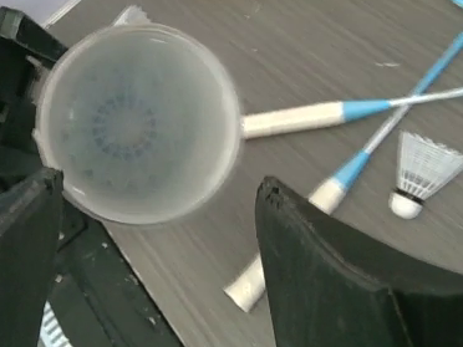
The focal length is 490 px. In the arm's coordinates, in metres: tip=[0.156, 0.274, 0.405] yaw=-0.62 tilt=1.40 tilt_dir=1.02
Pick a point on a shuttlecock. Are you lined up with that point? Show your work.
Shuttlecock: pixel (431, 163)
Spot straight below the gripper: (173, 197)
Offset right in the image: about 0.137 m
Offset up in the image: about 0.131 m
Image right, in the arm's axes = (cos(yaw), sin(yaw)) = (cos(-0.62), sin(-0.62)) = (0.814, -0.581)
Image up, in the arm's axes = (-sin(yaw), cos(yaw)) = (0.581, 0.814)
Move = offset right * image right + offset up * image up = 0.137 * (0.814, -0.581) + 0.131 * (0.581, 0.814) = (0.188, 0.027) m
Goal = tip + move = (0.156, 0.274) + (0.188, 0.027) = (0.344, 0.301) m
Length of the move = sqrt(0.188^2 + 0.027^2) = 0.190 m
Lined up (within 0.02 m)? 0.190 >= 0.02, so no
